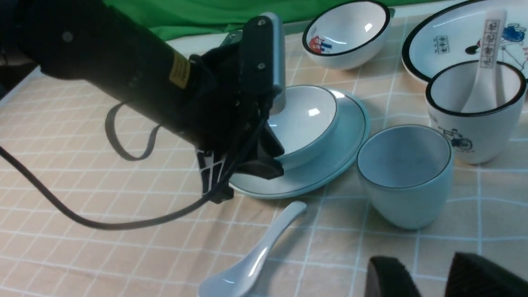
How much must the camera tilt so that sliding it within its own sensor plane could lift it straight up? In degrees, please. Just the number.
39

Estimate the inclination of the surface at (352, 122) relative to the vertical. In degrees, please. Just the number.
82

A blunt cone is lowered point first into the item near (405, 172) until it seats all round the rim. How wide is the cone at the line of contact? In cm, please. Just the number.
6.6

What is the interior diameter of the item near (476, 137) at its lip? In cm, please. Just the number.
7.0

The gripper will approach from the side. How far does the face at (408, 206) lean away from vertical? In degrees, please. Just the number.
10

